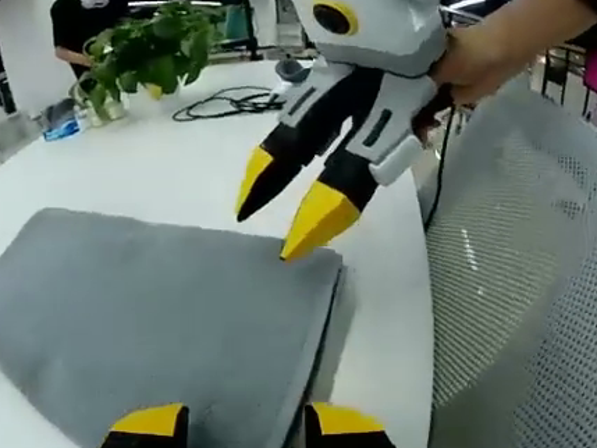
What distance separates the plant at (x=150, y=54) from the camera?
About 0.521 m.
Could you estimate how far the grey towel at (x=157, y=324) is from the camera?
About 0.166 m.
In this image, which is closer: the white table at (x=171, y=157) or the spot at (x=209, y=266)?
The spot at (x=209, y=266).
